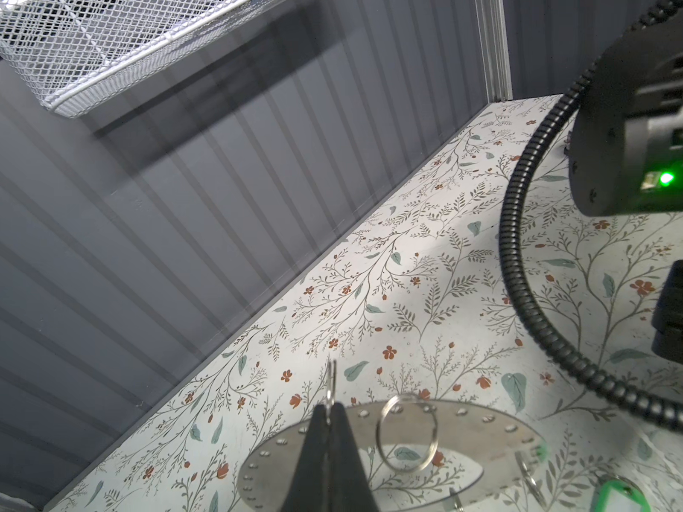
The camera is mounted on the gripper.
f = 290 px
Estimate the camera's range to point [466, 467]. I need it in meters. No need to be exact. about 0.24 m
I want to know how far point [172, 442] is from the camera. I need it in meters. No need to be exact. about 0.38 m
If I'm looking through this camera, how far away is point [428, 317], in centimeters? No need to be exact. about 35 cm
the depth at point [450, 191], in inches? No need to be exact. about 20 in
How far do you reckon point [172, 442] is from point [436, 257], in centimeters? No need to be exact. about 44 cm
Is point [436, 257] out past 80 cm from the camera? no
